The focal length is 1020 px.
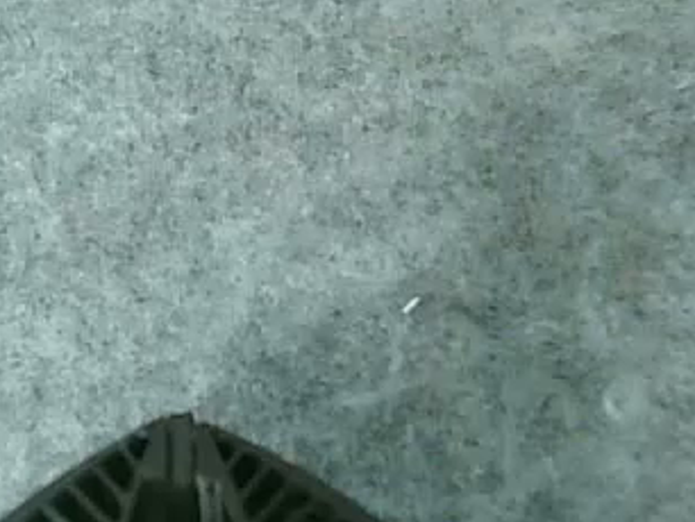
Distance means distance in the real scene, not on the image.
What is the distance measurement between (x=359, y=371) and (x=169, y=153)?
55 mm

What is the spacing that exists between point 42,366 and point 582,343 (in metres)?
0.09

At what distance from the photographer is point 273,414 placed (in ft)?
0.56

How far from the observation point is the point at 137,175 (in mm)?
188

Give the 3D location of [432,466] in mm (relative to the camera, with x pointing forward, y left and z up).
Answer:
(166, -14, -33)

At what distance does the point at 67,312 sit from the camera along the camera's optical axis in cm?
17.8

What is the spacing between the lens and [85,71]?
19.7 centimetres

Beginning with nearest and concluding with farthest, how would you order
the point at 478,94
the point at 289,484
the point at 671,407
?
the point at 289,484
the point at 671,407
the point at 478,94

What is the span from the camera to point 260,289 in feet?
0.59

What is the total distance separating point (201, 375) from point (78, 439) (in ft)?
0.08

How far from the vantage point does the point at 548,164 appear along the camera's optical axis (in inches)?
7.37

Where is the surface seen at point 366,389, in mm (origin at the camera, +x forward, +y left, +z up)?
(172, -3, -21)

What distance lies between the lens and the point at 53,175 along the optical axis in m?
0.19

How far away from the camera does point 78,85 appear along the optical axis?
0.20 m

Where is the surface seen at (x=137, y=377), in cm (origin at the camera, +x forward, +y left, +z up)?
(17.3, 3.6, -2.0)

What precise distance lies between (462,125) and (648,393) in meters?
0.06

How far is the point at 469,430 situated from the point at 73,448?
2.58 inches

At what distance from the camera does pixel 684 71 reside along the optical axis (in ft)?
0.64

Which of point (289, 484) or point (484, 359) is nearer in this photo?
point (289, 484)

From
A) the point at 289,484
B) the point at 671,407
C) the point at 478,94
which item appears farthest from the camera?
the point at 478,94

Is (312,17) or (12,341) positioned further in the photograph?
(312,17)

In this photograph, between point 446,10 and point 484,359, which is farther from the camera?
point 446,10
